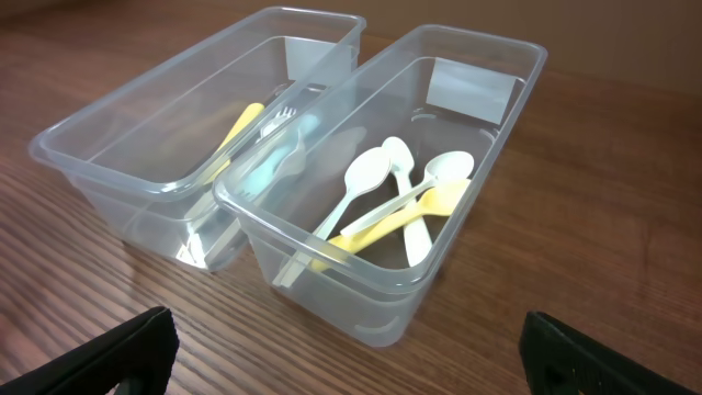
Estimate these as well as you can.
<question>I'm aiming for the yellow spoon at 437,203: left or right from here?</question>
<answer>right</answer>
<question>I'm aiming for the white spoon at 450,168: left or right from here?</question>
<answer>right</answer>
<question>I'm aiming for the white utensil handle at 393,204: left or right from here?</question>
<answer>right</answer>
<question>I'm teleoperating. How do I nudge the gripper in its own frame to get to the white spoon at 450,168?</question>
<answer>0.10 m right, then 0.04 m down, then 0.25 m forward</answer>
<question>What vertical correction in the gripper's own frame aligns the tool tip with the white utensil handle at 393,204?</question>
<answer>0.06 m down</answer>
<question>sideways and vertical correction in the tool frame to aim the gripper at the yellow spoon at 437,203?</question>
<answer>0.07 m right, then 0.06 m down</answer>
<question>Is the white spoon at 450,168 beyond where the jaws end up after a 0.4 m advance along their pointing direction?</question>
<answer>no</answer>
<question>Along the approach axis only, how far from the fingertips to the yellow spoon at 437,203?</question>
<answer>0.20 m</answer>
